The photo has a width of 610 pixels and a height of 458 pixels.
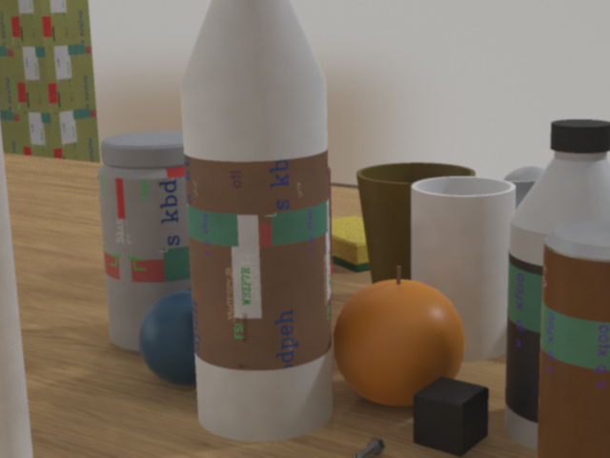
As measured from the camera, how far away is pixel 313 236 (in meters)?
0.51

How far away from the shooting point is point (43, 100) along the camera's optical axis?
6.271 ft

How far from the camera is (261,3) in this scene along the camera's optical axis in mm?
487

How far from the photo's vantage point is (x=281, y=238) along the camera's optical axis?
1.637ft

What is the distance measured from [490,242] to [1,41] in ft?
5.09

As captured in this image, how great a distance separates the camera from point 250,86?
47.9 centimetres

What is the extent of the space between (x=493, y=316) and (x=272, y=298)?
0.18 meters

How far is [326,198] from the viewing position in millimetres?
520

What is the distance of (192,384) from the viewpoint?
590 mm

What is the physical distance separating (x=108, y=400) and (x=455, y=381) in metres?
0.21

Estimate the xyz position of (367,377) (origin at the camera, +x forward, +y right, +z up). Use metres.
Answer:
(0.536, 0.034, -0.081)

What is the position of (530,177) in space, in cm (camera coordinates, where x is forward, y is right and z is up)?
(90.5, 20.8, 4.7)

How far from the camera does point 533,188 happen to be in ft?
1.63

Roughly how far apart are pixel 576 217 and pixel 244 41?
182 mm

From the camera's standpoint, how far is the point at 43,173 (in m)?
1.34

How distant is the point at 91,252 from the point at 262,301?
0.45 metres

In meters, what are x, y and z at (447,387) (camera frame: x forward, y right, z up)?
(0.512, 0.074, -0.083)
